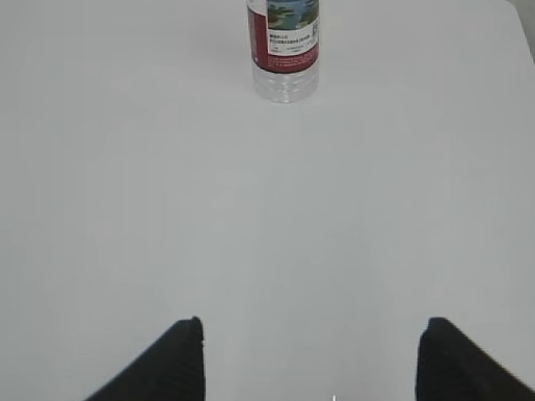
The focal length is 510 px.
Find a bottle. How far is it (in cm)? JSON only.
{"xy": [284, 25], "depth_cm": 42.2}
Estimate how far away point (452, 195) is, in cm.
42.7
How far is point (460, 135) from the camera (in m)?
0.47
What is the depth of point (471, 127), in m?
0.48
